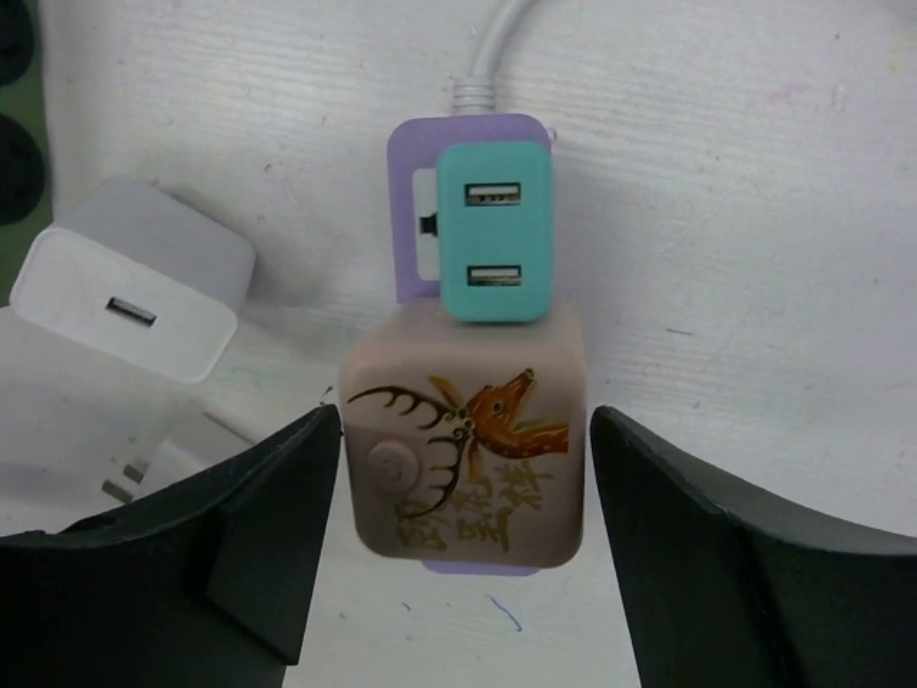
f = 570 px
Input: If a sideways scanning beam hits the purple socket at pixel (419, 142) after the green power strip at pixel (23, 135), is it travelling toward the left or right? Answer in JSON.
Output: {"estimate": "right"}
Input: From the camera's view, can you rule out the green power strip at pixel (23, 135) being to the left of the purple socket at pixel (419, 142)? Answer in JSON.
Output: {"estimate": "no"}
